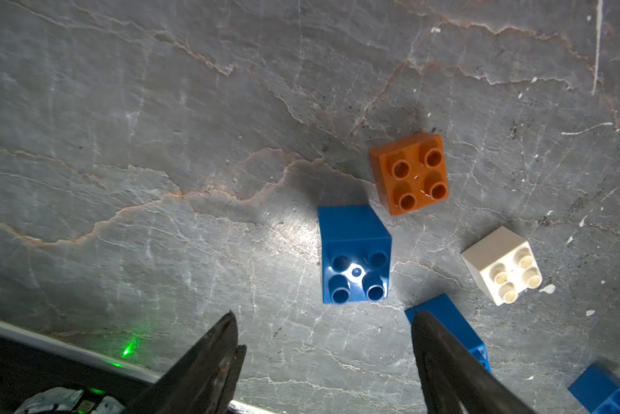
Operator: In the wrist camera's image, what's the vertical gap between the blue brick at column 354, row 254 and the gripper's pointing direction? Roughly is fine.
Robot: up: 0.02 m
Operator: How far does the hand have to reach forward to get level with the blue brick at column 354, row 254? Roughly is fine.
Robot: 0.02 m
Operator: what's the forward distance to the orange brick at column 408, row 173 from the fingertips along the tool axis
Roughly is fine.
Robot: 0.04 m
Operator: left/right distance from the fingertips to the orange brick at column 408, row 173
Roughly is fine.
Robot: right: 0.04 m
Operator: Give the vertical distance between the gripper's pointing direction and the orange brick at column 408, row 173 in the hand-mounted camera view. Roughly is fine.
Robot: up: 0.05 m
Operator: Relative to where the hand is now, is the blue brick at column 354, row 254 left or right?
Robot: right
